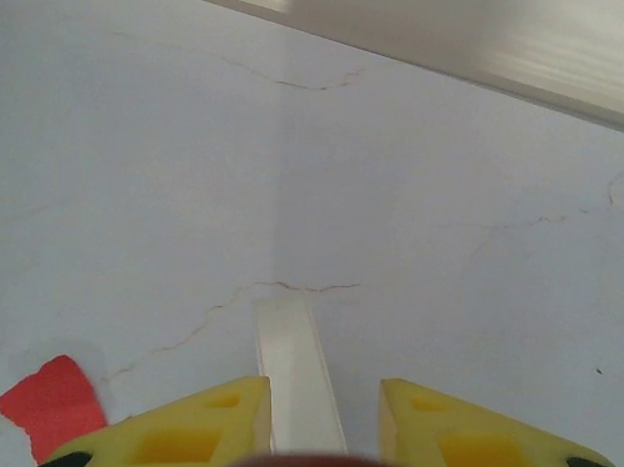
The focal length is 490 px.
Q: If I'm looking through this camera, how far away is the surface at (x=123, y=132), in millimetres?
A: The camera is 336 millimetres from the surface at (x=123, y=132).
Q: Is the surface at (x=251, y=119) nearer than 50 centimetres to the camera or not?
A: Yes.
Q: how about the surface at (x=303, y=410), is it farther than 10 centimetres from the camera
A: Yes.
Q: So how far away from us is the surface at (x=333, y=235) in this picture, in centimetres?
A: Close to 31 centimetres.
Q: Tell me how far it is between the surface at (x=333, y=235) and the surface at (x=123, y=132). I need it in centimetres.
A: Roughly 16 centimetres.
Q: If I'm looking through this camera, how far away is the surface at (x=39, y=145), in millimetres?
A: Roughly 322 millimetres.
